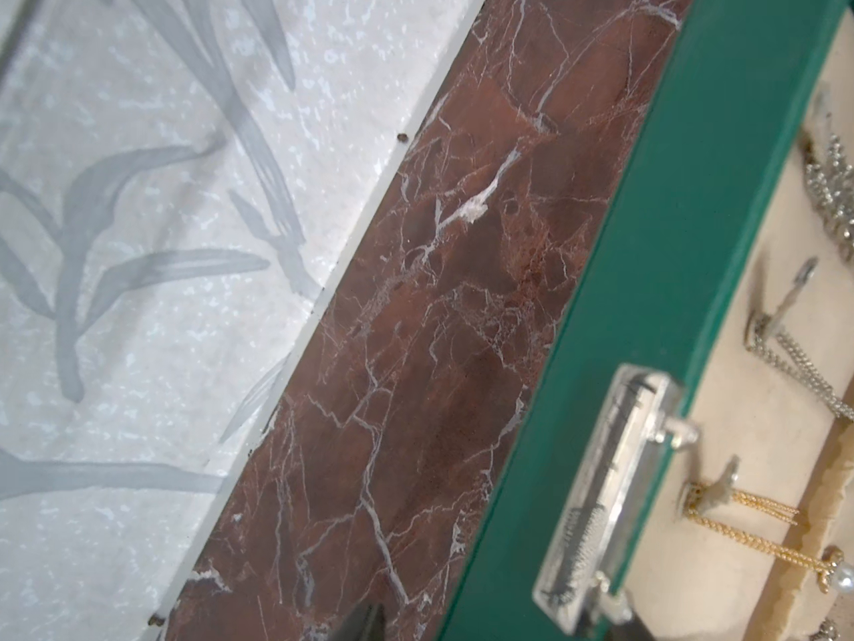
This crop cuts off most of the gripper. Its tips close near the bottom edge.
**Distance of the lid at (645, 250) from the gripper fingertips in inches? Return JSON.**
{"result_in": 3}

